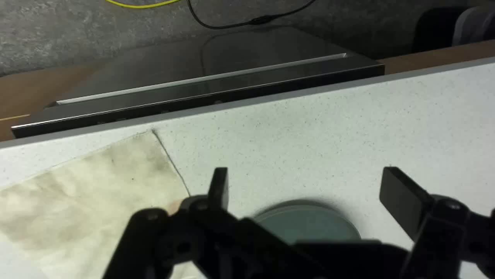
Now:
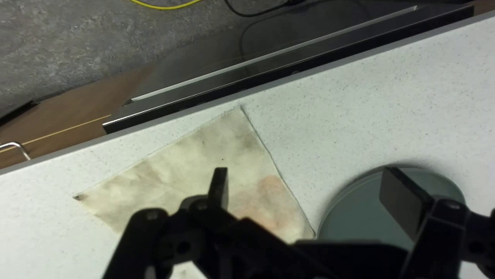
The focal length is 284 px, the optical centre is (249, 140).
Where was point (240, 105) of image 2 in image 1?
[153, 129]
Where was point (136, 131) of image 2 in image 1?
[40, 141]
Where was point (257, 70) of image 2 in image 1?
[182, 94]
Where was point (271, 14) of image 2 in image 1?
[234, 30]
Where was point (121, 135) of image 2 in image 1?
[24, 143]
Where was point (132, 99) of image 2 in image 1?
[57, 101]
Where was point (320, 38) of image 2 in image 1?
[255, 69]
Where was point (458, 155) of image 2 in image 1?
[360, 197]
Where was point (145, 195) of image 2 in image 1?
[47, 207]
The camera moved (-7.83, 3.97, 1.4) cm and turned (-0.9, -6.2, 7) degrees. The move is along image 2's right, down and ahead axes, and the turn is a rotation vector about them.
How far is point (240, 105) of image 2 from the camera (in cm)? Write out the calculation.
Match in image 1: (153, 129)
Lens distortion: small
Without the rotation = (153, 129) rotated by (0.9, 6.2, -7) degrees = (185, 135)
Disparity in x = 185 - 240 = -55 px
Pixels from centre = 185 - 249 = -64 px
Depth = (focal length * move right - pixels from centre * move ahead) / disparity = (284 * (-7.83) - (-64) * 1.4) / (-55) = (-2223.72 - (-89.6)) / (-55) = -2134.12 / (-55) = 38.8 cm
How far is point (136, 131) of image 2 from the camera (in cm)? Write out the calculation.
Match in image 1: (40, 141)
Lens distortion: small
Without the rotation = (40, 141) rotated by (0.9, 6.2, -7) degrees = (85, 159)
Disparity in x = 85 - 136 = -51 px
Pixels from centre = 85 - 249 = -164 px
Depth = (focal length * move right - pixels from centre * move ahead) / disparity = (284 * (-7.83) - (-164) * 1.4) / (-51) = (-2223.72 - (-229.6)) / (-51) = -1994.12 / (-51) = 39.1 cm
